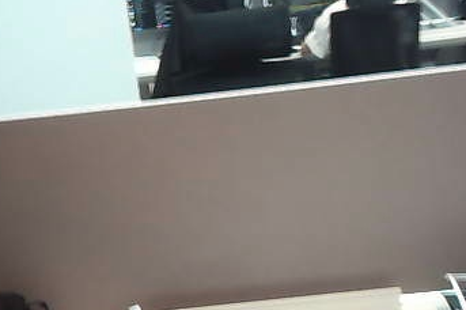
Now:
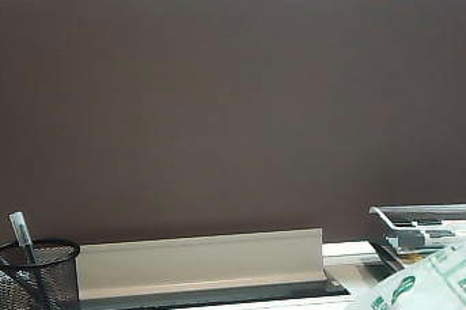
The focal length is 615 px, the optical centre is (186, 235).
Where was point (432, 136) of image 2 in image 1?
out of view
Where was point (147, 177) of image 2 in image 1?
[239, 247]
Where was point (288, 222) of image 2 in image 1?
[368, 278]
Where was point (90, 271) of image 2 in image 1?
out of view
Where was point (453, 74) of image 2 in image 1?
out of view
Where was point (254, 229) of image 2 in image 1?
[337, 285]
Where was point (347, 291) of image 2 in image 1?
out of view
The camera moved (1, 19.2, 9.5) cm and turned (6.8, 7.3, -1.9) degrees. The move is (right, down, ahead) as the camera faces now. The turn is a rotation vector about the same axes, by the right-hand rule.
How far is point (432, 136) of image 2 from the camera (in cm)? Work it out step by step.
Match in image 1: out of view, so can't triangulate
Estimated depth ≈ 79.8 cm
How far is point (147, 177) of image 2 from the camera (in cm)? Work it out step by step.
Match in image 1: (239, 247)
Lens distortion: small
With the camera's turn undone = (239, 247) rotated by (-6.8, -7.3, 1.9) degrees = (159, 321)
Parallax in y = 321 − 177 = 144 px
Pixels from centre = 321 − 235 = 86 px
Depth = (focal length × move down − pixels from centre × move ahead) ÷ parallax = (615 × 19.2 − 86 × 9.5) ÷ 144 = (11808 − 817) ÷ 144 = 10991 ÷ 144 = 76.3 cm
